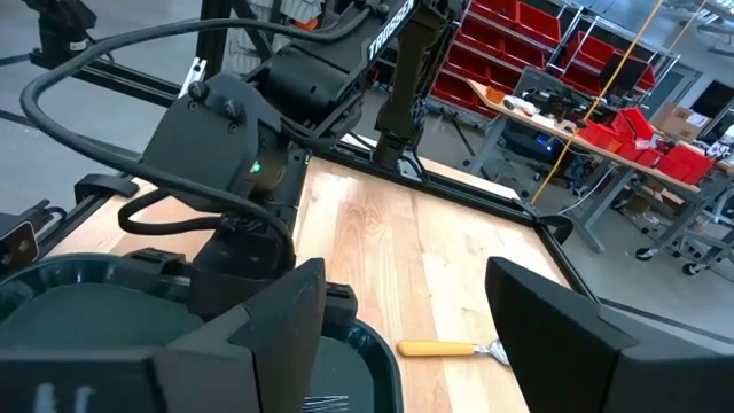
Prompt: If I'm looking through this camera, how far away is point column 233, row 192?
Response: 202 mm

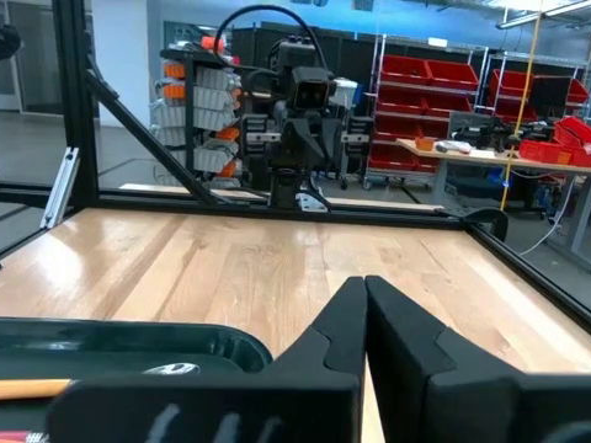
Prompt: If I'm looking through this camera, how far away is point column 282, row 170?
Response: 733 mm

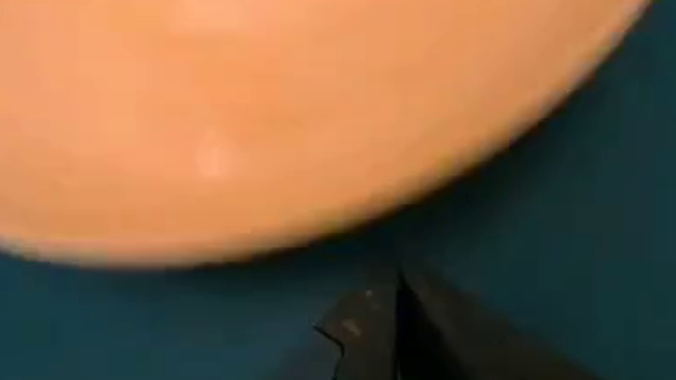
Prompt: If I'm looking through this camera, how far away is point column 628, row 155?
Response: 128 mm

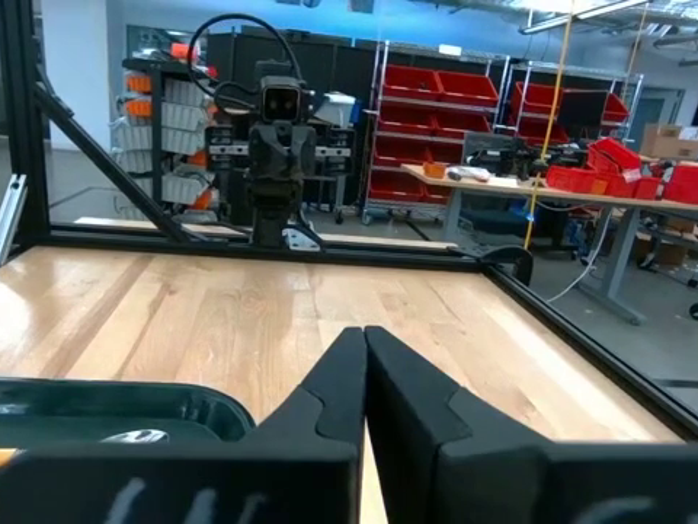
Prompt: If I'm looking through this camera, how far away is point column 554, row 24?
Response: 5030 mm

